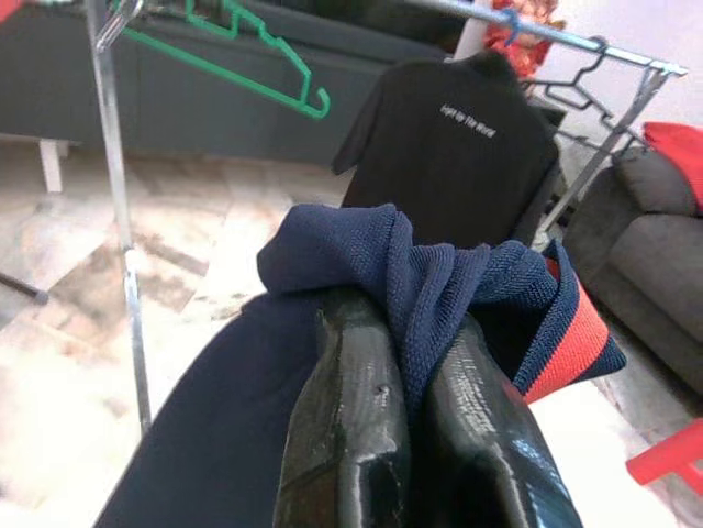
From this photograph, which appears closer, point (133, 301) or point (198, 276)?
point (133, 301)

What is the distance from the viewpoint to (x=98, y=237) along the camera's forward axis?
1143mm

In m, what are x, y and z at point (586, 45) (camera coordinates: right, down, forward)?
(0.434, -0.411, 0.821)

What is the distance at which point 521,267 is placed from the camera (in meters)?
0.086

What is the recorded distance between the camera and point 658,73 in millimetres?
962

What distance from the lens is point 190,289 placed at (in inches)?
43.00

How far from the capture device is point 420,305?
2.81 inches

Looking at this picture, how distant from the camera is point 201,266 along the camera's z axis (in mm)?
1169

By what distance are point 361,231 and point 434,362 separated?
0.030 meters

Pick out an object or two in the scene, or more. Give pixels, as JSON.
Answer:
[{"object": "red band", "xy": [570, 350]}]

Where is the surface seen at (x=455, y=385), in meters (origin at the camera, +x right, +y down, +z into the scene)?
(0.014, 0.016, 0.061)

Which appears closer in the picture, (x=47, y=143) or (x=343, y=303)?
(x=343, y=303)

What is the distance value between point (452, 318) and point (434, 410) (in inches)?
0.64

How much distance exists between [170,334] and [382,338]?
1.006 metres

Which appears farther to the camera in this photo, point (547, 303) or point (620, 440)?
point (620, 440)

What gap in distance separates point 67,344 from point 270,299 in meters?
0.964

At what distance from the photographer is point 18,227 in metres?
1.088

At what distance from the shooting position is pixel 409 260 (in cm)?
8.1
